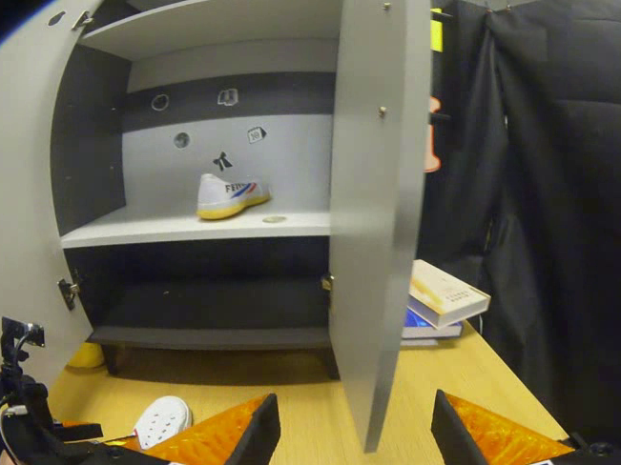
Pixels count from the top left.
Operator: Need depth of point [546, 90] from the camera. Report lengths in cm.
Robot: 58.0 centimeters
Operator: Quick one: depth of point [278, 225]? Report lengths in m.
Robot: 0.400 meters
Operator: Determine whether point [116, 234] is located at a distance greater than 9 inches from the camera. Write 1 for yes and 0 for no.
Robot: 1
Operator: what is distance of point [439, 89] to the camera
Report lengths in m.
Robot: 0.794 meters
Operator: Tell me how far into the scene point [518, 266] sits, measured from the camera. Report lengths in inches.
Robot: 30.3 inches
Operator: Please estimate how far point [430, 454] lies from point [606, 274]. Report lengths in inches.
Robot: 24.3 inches
